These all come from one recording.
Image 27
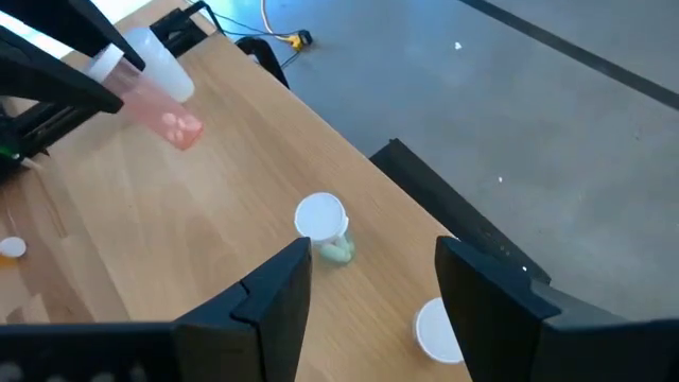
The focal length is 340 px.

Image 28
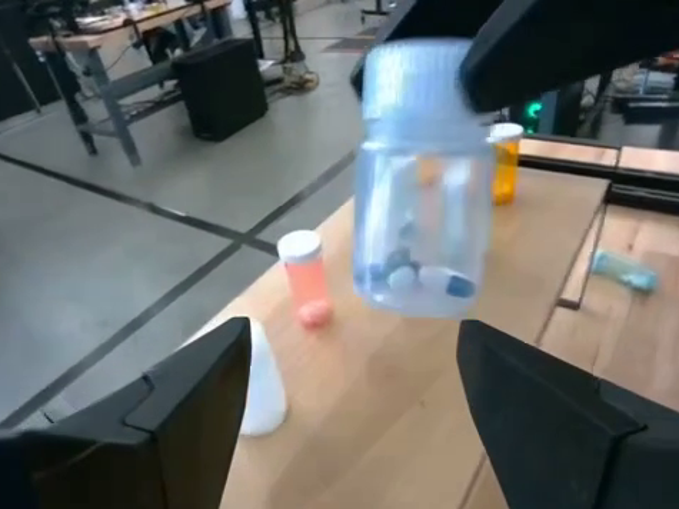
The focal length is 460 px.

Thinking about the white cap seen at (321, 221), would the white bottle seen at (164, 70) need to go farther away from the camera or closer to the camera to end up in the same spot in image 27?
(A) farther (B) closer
(B)

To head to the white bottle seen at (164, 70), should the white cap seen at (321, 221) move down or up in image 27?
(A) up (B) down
(A)

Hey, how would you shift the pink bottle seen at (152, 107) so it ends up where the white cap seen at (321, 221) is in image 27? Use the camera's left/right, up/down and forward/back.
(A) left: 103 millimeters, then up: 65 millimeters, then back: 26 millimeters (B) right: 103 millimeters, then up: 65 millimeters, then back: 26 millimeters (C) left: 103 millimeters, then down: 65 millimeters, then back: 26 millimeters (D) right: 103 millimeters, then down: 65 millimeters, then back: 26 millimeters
(D)

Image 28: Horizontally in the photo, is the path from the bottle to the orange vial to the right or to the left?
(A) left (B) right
(A)

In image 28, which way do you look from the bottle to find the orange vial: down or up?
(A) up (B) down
(B)

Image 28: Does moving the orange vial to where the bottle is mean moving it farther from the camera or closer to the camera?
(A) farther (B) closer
(B)

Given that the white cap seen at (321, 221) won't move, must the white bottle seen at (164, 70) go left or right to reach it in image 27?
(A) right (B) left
(A)

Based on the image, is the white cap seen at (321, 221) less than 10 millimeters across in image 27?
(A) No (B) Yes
(A)

